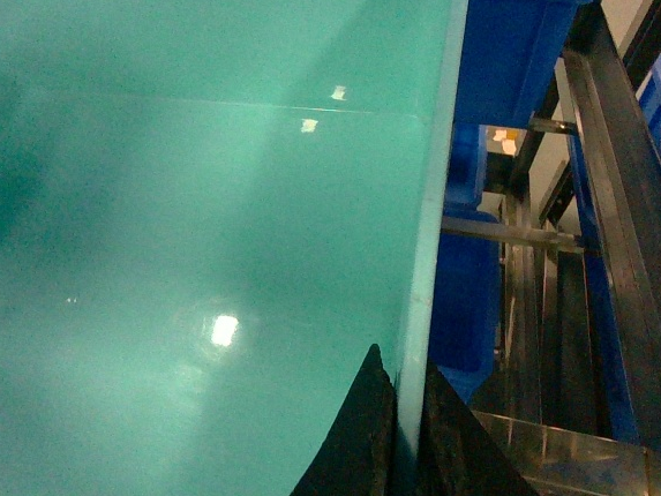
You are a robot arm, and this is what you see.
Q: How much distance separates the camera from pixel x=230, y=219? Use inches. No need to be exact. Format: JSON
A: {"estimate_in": 8}
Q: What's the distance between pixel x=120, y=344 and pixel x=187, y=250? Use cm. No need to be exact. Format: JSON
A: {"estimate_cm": 5}
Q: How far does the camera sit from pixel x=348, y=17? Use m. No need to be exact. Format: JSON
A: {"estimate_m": 0.17}
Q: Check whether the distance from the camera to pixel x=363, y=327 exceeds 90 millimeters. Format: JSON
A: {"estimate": true}
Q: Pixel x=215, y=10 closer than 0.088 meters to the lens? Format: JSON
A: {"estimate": false}
